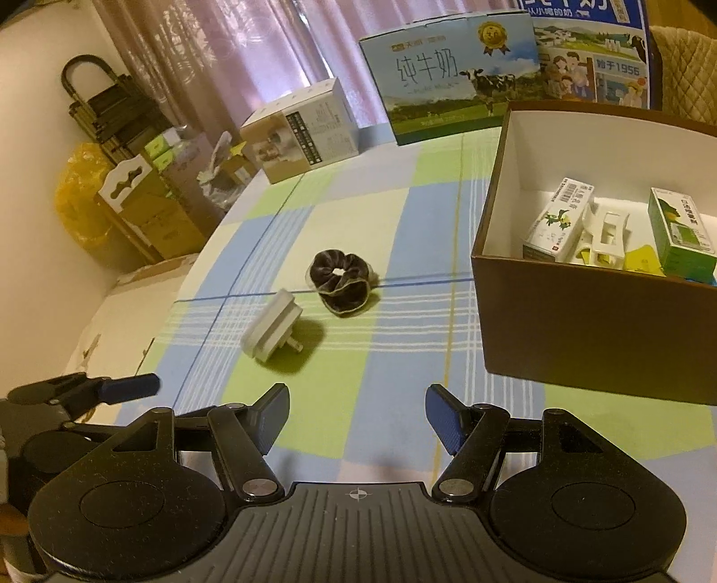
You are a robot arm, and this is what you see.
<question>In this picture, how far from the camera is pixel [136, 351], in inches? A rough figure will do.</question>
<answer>37 in</answer>
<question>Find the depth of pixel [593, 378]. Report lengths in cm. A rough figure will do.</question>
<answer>18 cm</answer>
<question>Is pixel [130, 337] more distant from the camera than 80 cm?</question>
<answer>Yes</answer>
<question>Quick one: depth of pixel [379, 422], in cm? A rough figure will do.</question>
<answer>25 cm</answer>
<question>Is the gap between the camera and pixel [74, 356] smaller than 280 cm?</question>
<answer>Yes</answer>
